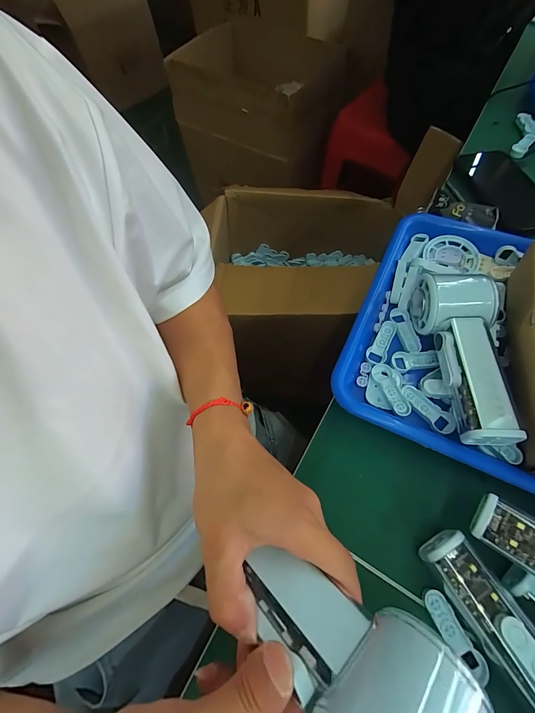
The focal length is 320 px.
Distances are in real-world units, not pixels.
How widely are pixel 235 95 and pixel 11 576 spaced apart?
1085 mm

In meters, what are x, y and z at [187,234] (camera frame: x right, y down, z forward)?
(-0.066, -0.104, 0.258)

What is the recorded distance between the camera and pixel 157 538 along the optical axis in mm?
255

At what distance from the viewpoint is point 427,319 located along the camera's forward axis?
28.4 cm

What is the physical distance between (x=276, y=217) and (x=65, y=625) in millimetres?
760

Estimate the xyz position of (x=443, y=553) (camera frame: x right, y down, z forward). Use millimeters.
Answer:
(115, 126, 215)

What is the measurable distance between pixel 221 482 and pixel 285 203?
68.3 centimetres

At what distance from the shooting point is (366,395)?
296 mm

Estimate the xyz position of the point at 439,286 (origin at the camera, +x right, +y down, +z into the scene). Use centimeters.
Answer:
(15.7, -6.5, 27.8)

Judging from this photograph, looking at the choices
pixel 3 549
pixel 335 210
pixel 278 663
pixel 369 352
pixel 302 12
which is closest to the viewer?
pixel 278 663

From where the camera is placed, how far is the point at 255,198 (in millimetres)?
706

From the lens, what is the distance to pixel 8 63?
0.120m

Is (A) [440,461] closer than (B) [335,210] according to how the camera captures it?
Yes

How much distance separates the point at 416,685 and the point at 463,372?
0.637ft

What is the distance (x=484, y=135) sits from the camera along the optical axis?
1.510 feet

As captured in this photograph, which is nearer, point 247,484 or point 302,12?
point 247,484

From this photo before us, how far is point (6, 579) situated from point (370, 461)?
0.256m

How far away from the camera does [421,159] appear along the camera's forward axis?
1.924ft

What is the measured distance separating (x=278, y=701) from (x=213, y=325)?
0.751ft

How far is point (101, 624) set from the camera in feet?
0.940

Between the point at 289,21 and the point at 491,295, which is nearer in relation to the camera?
the point at 491,295

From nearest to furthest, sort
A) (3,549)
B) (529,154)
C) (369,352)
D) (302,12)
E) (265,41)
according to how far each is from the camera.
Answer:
(3,549)
(369,352)
(529,154)
(302,12)
(265,41)

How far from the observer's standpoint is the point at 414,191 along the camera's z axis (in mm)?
642
